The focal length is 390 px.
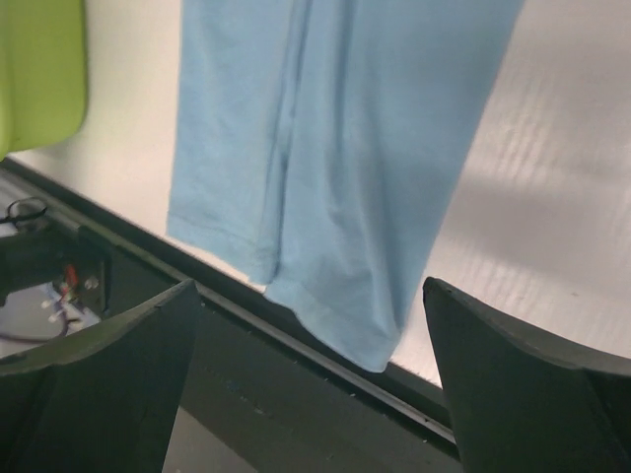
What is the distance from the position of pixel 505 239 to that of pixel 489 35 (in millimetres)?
96

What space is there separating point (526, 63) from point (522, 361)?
14.9 centimetres

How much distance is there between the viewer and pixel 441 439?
23.7 cm

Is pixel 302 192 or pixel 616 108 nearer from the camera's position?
pixel 616 108

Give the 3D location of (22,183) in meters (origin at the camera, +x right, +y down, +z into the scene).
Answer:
(-0.341, -0.064, 0.463)

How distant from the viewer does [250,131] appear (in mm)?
262

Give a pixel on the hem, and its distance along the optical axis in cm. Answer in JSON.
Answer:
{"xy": [361, 347], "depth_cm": 24.3}

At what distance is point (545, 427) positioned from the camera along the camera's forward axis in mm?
71

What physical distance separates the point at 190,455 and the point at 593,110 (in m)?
0.428

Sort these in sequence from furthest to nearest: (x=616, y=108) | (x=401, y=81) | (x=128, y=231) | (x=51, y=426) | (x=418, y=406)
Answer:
(x=128, y=231)
(x=418, y=406)
(x=401, y=81)
(x=616, y=108)
(x=51, y=426)

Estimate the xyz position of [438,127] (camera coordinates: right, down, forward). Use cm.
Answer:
(6.6, -5.7, 19.8)

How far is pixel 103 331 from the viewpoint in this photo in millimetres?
94

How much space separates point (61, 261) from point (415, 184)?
0.398m

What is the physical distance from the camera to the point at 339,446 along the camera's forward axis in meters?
0.277

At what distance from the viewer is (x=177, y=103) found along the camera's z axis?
11.54 inches

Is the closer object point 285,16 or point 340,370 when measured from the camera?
point 285,16

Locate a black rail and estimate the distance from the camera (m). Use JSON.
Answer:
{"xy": [296, 394], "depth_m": 0.290}

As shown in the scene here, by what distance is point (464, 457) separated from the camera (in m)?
0.111

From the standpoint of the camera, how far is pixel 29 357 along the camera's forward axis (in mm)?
78
